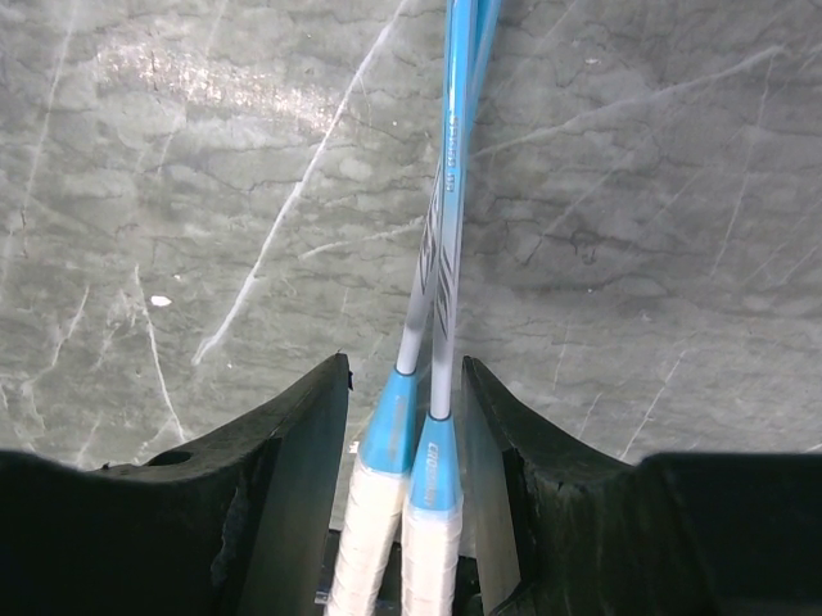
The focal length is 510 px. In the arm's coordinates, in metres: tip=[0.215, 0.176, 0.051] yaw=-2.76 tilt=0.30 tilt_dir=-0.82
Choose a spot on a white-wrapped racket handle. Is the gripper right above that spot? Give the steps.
White-wrapped racket handle: at (375, 493)
Going straight down, the gripper lands at: (414, 317)
Offset right in the image: about -0.016 m
Offset up in the image: about -0.084 m
Image right, in the arm's axes = (cos(yaw), sin(yaw)) = (cos(-2.76), sin(-2.76)) = (-0.928, -0.372)
Image up, in the arm's axes = (-sin(yaw), cos(yaw)) = (0.372, -0.928)
Move = offset right * image right + offset up * image up = -0.016 * (-0.928, -0.372) + (-0.084) * (0.372, -0.928) = (-0.016, 0.084) m
Target = tip + move = (0.215, 0.176) + (-0.016, 0.084) = (0.199, 0.260) m
Distance to move = sqrt((-0.016)^2 + 0.084^2) = 0.086 m
Lined up (within 0.02 m)? 0.086 >= 0.02, so no
